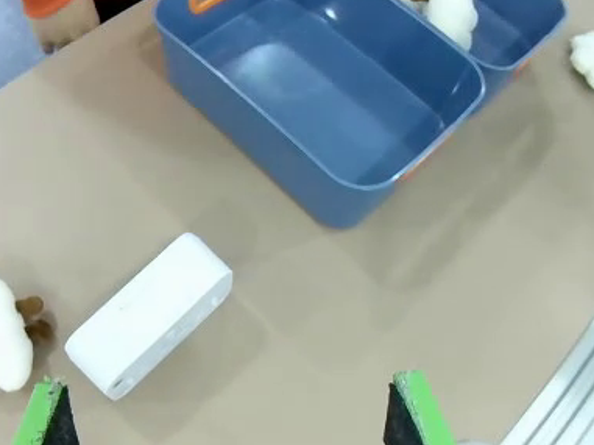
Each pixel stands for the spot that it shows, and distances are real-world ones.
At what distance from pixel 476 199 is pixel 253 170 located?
8.93 inches

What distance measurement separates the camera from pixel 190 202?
51.6cm

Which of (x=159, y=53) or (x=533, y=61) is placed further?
(x=533, y=61)

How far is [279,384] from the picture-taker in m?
0.46

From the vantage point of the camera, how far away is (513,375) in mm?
486

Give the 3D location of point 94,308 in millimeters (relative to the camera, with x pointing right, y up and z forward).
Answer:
(-174, -74, 462)

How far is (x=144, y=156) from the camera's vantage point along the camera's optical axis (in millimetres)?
530

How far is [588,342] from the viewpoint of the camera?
2.202ft

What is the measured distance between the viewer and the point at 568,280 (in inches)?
21.07

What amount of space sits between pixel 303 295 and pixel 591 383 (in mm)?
436

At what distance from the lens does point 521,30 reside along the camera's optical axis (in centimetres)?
65.5

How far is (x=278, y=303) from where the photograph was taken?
1.594 ft

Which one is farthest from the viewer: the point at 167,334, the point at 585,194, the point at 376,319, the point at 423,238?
the point at 585,194

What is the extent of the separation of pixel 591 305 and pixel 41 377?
53.1cm

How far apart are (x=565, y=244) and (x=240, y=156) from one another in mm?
348

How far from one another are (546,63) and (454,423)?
0.46 metres

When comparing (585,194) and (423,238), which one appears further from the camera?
(585,194)

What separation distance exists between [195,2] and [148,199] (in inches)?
8.20

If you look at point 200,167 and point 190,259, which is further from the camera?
point 200,167

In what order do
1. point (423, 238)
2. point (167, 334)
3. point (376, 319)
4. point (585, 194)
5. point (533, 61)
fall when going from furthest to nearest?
point (533, 61) > point (585, 194) > point (423, 238) > point (376, 319) > point (167, 334)

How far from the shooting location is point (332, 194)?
1.517ft

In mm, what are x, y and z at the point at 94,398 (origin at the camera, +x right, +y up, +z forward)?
(-165, -146, 430)

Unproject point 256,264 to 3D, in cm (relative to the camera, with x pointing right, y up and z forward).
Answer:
(-3.6, -3.7, 49.9)
